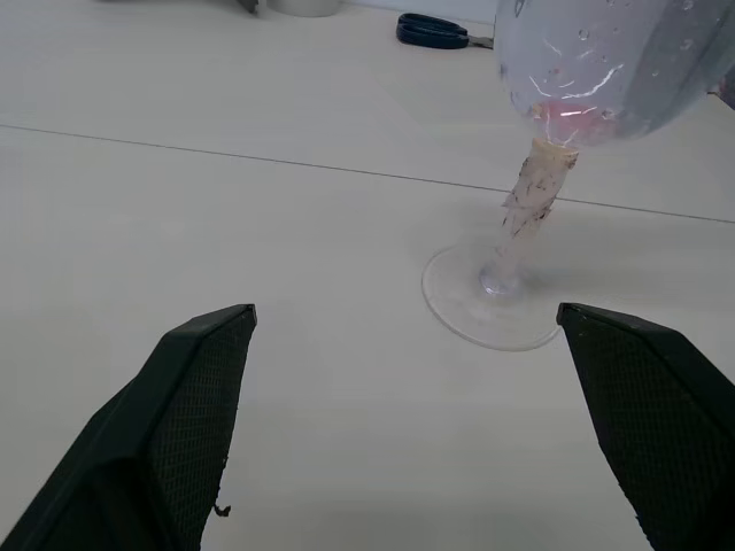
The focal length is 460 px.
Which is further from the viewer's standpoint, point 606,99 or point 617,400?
point 606,99

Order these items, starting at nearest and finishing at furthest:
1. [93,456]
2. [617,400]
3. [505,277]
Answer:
[93,456] → [617,400] → [505,277]

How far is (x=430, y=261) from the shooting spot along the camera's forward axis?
0.262 meters

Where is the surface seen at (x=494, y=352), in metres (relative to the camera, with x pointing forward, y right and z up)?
(0.219, 0.062, -0.037)

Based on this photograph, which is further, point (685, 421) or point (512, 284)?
point (512, 284)

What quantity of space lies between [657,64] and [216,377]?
0.159 metres

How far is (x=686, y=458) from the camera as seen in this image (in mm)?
64

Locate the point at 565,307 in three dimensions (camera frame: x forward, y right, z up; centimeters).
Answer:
(10.2, 4.5, -0.7)

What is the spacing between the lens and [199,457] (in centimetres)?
6.9

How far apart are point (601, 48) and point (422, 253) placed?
0.468 ft

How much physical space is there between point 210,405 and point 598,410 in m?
0.072

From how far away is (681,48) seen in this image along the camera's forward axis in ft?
0.452

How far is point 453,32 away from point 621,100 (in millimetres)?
461

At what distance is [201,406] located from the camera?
7.1cm

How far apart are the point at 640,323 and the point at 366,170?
0.259m

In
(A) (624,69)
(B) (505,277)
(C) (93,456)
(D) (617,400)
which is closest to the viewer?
(C) (93,456)

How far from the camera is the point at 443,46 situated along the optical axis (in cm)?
55.4

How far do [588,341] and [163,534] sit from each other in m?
0.082

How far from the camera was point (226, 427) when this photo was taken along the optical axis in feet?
0.267

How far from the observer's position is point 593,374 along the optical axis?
89mm

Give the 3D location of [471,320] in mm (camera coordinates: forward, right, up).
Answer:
(233, 54, -23)

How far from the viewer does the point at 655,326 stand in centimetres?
8.1
